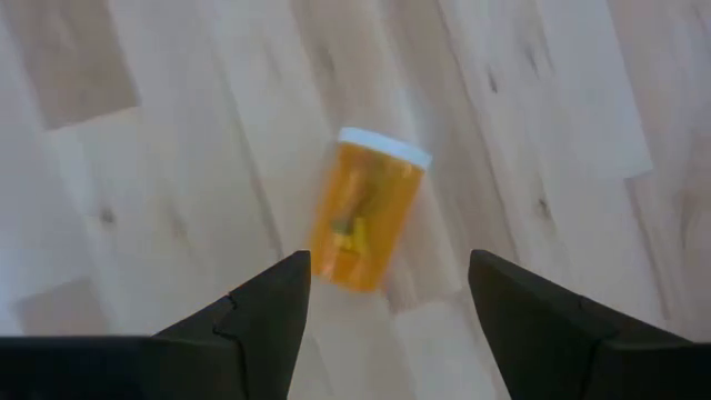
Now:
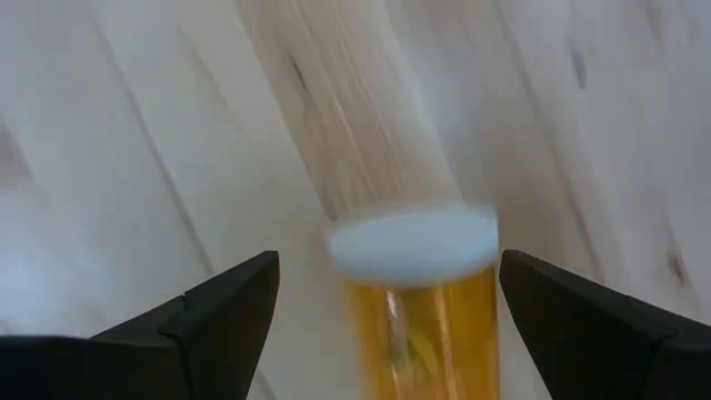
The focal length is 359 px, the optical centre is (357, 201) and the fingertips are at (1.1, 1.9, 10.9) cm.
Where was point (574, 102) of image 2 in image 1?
[489, 101]
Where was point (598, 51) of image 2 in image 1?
[502, 73]
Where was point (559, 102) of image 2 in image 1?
[480, 98]
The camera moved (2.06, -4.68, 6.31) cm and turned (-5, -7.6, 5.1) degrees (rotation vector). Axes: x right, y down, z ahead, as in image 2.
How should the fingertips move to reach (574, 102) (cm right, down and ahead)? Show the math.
In image 1: (489, 101)
Lens distortion: small
With the camera's turn undone = (489, 101) rotated by (5, 7.6, -5.1) degrees = (539, 44)
Parallax in y = 44 - 102 = -58 px
Pixels from centre = 44 - 201 = -157 px
Depth = (focal length × move down - pixels from centre × move ahead) / parallax = (359 × (-4.68) - (-157) × 6.31) / (-58) = (-1680.12 - (-990.67)) / (-58) = -689.45 / (-58) = 11.9 cm
Right of the camera = (x - centre x) × depth / focal length = (574 - 357) × 11.9 / 359 = 7.2 cm
Down from the camera = (y - centre y) × depth / focal length = (102 - 201) × 11.9 / 359 = -3.3 cm
Offset = (right, down, depth) - fingertips = (7.2, -3.3, 11.9) - (1.1, 1.9, 10.9) = (6.1, -5.2, 1.0) cm
Between the fingers? no
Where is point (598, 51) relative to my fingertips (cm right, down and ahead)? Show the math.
In image 1: (502, 73)
Lens distortion: small
With the camera's turn undone = (502, 73) rotated by (5, 7.6, -5.1) degrees = (553, 10)
Parallax in x = 553 - 598 = -45 px
Pixels from centre = 553 - 357 = 196 px
Depth = (focal length × move right - pixels from centre × move ahead) / parallax = (359 × 2.06 - 196 × 6.31) / (-45) = (739.54 - 1236.76) / (-45) = -497.22 / (-45) = 11.0 cm
Right of the camera ≈ 7.5 cm
Down from the camera ≈ -4.7 cm
Offset = (right, down, depth) - fingertips = (7.5, -4.7, 11.0) - (1.1, 1.9, 10.9) = (6.4, -6.6, 0.1) cm
Between the fingers? no
